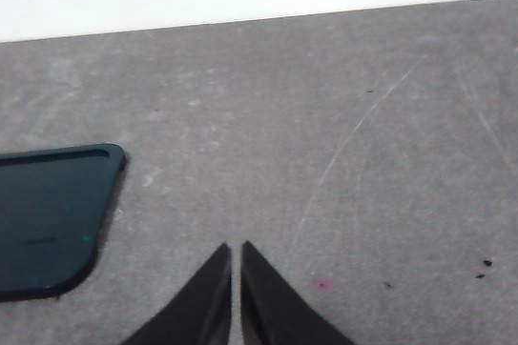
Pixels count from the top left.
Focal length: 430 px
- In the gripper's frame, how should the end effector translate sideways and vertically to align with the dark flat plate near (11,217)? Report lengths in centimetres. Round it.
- The alignment correction needed for the dark flat plate near (11,217) in the tool frame is 17 cm left and 9 cm down.
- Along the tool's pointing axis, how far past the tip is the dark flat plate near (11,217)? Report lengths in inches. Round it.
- Estimated 7 in.
